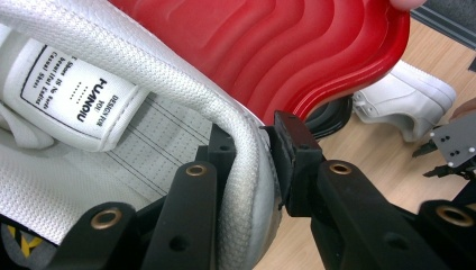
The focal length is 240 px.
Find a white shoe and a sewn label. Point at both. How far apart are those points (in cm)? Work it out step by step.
White shoe: at (406, 100), depth ≈ 41.0 cm
Sewn label: at (76, 92), depth ≈ 15.2 cm
Gap in the image plane ≈ 38.8 cm
Depth gap = 41.0 - 15.2 = 25.8 cm
Straight-line distance = √(gap in the image plane² + depth gap²) = √(38.8² + 25.8²) = 46.6 cm
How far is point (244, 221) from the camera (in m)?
0.075
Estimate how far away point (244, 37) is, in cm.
23.3
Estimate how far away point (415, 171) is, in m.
0.469
